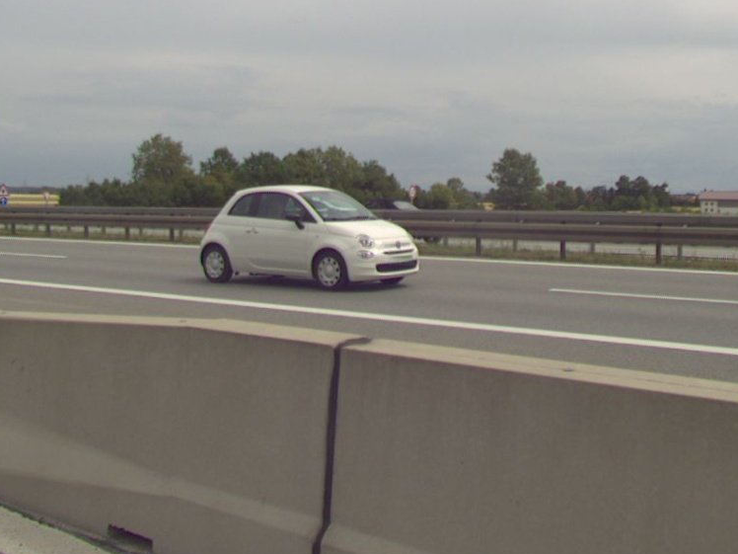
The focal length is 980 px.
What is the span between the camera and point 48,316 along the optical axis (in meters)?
11.9

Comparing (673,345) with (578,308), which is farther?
(578,308)

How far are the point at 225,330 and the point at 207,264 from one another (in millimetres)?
5064

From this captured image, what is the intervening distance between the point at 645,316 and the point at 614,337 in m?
1.56

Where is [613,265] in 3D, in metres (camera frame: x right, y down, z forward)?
(4.77, -0.23, 19.25)

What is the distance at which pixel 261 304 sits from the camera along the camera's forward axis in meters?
12.8

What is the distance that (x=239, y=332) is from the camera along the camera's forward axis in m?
10.3

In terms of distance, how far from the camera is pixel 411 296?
13640 mm

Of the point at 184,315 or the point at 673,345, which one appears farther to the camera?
the point at 184,315

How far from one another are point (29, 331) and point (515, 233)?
1152 cm

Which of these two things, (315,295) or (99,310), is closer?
(99,310)

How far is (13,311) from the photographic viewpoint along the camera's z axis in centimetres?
1246

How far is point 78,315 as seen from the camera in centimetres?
1187

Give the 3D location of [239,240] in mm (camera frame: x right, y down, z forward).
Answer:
(-1963, -544, 14969)

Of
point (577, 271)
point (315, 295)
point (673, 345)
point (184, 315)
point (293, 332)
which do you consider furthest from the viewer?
point (577, 271)

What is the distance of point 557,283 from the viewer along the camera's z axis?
15.3 meters

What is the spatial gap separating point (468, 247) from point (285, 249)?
9.31m

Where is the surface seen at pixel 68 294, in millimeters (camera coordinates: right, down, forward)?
(-4391, 234, 14471)

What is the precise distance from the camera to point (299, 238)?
15506mm

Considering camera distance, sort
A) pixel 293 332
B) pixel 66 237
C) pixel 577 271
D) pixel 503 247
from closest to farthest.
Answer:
pixel 293 332 → pixel 577 271 → pixel 503 247 → pixel 66 237

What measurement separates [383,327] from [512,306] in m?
2.49

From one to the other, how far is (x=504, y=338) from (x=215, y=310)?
13.0ft

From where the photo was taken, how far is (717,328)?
10.2 metres
